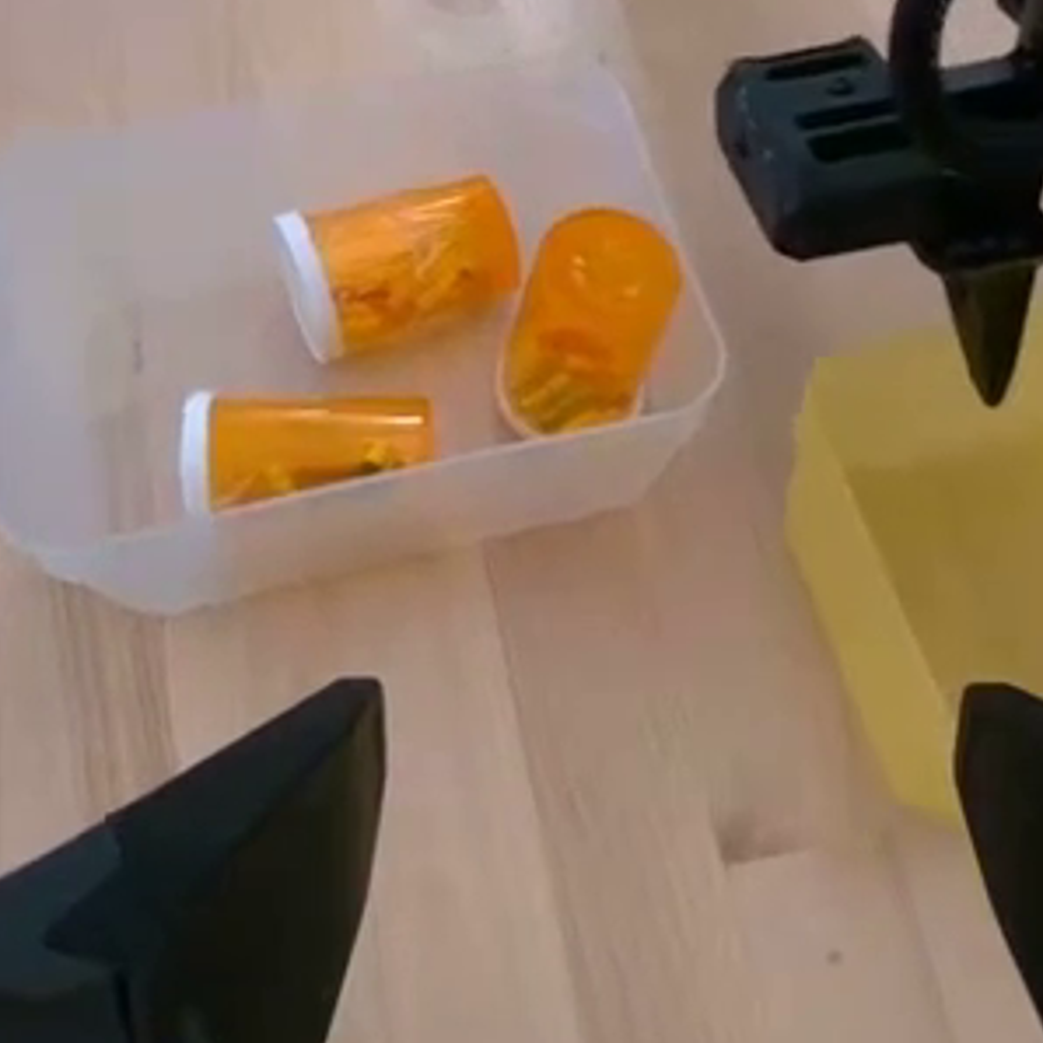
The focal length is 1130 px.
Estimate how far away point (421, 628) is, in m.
0.33
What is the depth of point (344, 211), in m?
0.34
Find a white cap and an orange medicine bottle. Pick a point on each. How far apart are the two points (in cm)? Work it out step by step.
White cap: pixel (295, 246), depth ~ 33.4 cm
Orange medicine bottle: pixel (600, 299), depth ~ 30.5 cm
Gap in the image plane ~ 9.3 cm
Depth gap = 33.4 - 30.5 = 2.9 cm
Distance = sqrt(gap in the image plane**2 + depth gap**2) = sqrt(9.3**2 + 2.9**2) = 9.7 cm
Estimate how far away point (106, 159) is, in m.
0.33
